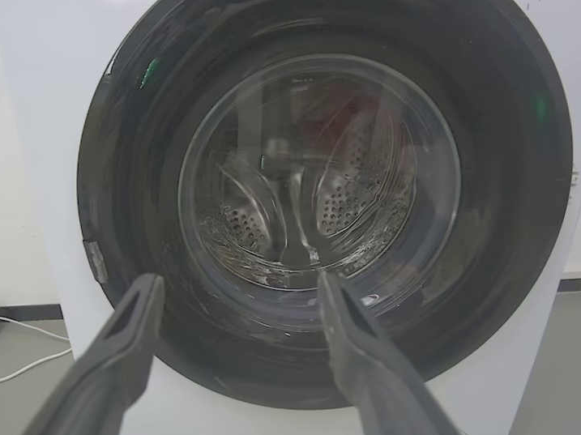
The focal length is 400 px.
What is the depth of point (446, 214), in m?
0.454
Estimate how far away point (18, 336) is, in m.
1.116
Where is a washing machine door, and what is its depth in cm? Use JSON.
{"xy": [510, 175], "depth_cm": 39.1}
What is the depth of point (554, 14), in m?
0.358
